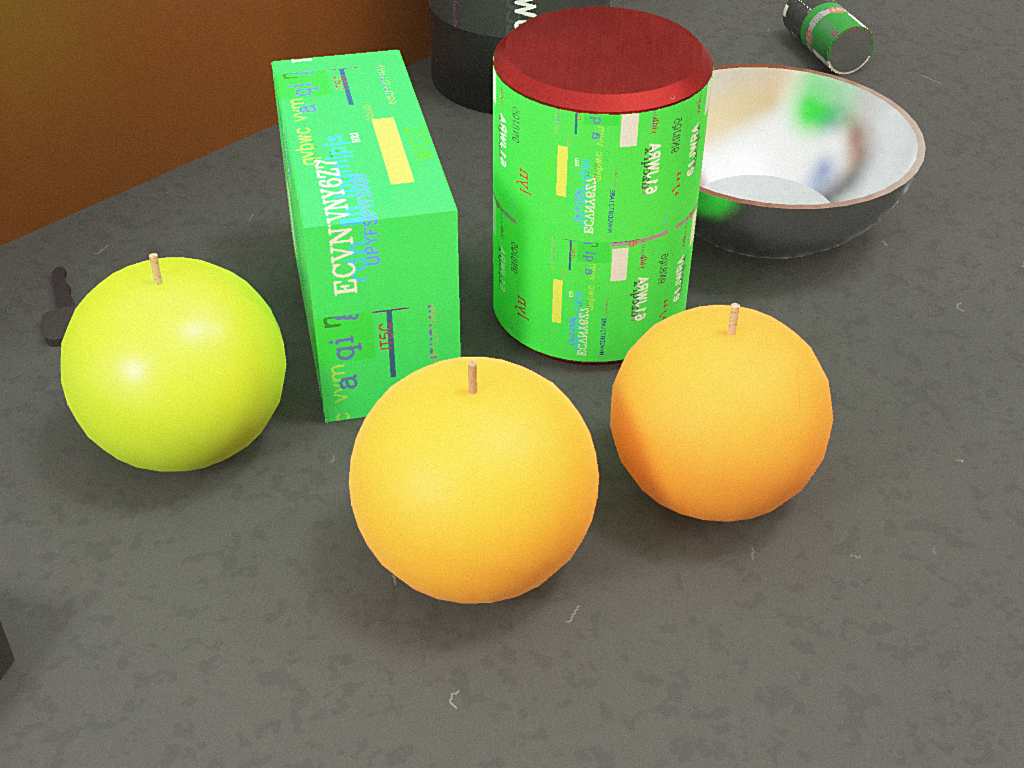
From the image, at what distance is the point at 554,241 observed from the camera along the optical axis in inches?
17.57

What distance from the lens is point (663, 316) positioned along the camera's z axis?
47.5cm

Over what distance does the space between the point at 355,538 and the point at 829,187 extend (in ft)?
0.901

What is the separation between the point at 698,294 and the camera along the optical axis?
1.695ft

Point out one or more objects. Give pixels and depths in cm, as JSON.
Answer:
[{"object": "bowl", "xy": [799, 160], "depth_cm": 57.6}, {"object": "can", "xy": [595, 178], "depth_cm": 42.6}]

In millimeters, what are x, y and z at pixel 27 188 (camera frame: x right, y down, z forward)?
(-199, -80, 536)

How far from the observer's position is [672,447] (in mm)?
386

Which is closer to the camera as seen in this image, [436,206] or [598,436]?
[436,206]

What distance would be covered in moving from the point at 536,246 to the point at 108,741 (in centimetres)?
21.0

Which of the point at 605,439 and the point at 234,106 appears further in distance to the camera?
the point at 234,106

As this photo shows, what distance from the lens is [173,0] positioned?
1.793ft

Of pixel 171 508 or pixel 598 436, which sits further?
pixel 598 436

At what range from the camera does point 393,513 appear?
0.358m

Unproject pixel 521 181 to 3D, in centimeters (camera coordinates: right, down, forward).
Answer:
(0.3, -6.8, 44.1)

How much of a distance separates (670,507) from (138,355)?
16.9cm

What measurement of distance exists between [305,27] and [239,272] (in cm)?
14.5

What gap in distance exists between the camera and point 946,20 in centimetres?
71.3

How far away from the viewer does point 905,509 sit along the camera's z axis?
426 mm
